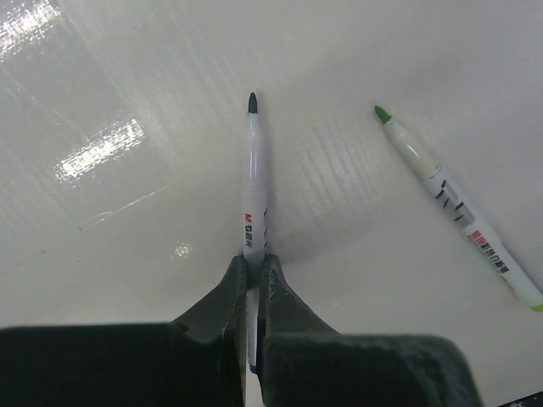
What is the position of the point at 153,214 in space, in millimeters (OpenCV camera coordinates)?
(-48, 3, 128)

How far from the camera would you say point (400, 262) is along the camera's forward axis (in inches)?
5.64

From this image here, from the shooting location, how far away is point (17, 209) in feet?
0.41

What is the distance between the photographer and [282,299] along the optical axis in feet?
0.31

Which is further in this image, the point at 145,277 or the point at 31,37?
the point at 145,277

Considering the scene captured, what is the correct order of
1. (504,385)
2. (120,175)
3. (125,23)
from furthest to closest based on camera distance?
(504,385), (120,175), (125,23)

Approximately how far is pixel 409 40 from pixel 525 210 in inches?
3.44

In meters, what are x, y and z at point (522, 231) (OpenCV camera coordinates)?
(0.105, 0.011, 0.140)

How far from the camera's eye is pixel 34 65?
10.4 centimetres

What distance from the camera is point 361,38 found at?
0.10 meters

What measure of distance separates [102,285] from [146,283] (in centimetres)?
1.9

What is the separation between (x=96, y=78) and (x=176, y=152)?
3.4 cm

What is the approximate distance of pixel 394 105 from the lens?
4.50 inches

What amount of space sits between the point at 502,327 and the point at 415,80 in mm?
134

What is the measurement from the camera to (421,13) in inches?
4.05

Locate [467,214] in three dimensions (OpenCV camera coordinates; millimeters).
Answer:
(78, 3, 133)

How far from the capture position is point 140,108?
111 mm

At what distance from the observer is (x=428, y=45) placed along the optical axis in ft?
0.35

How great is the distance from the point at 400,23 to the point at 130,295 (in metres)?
0.15

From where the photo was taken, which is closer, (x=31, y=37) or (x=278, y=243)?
(x=31, y=37)

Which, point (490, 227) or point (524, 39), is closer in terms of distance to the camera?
point (524, 39)

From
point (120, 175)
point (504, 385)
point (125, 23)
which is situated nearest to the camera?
point (125, 23)

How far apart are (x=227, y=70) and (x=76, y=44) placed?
47mm
